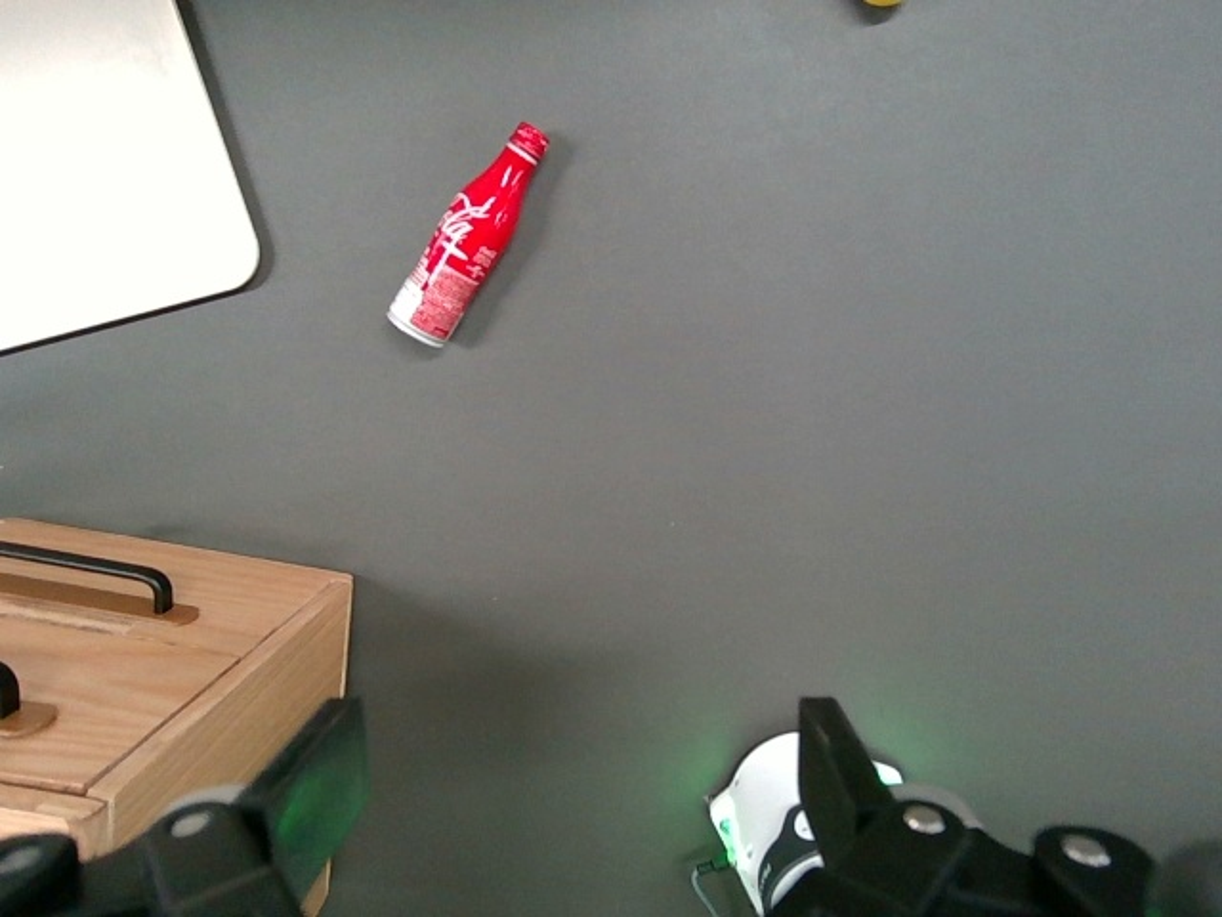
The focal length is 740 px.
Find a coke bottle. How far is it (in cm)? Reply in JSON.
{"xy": [463, 237], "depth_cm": 56.5}
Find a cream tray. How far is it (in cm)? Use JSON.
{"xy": [96, 172], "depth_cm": 61.3}
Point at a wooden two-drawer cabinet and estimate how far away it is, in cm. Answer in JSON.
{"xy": [155, 690], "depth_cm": 46.1}
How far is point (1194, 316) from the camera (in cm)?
61.5
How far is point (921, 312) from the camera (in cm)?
62.0
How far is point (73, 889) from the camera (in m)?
0.092
